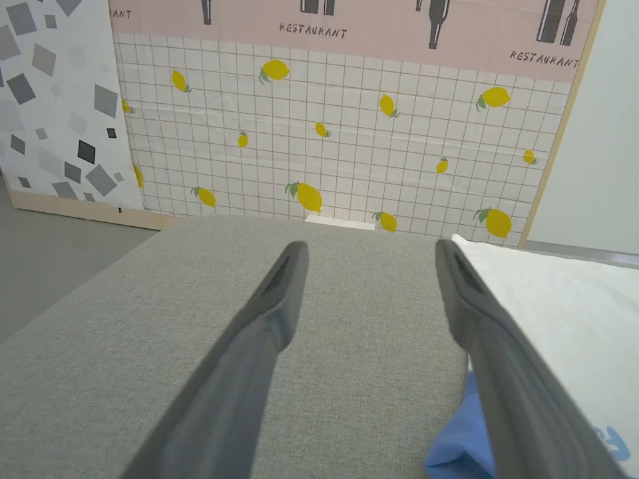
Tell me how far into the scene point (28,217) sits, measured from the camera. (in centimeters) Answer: It's roughly 132.5 cm from the lens.
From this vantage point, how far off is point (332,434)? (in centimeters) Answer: Around 23.2 cm.
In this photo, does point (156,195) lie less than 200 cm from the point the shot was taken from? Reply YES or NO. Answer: YES.
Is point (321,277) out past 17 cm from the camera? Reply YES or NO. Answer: YES.
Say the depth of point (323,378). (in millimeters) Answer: The camera is 271 mm from point (323,378).
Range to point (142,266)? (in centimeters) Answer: 42.8 cm.
